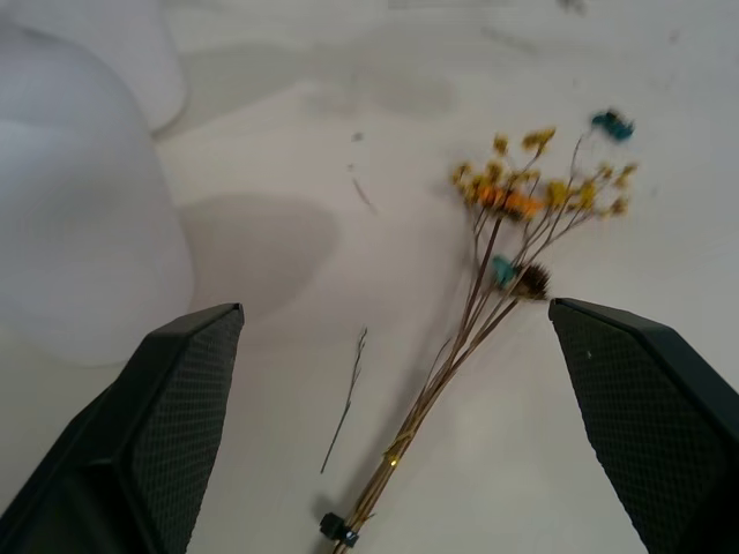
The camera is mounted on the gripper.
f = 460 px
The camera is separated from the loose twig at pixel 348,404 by 7.7 inches.
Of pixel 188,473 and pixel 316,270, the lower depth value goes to pixel 188,473.
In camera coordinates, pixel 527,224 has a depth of 10.2 inches.
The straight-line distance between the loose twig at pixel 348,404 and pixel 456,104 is 8.9 inches.
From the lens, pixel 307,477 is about 7.0 inches away.
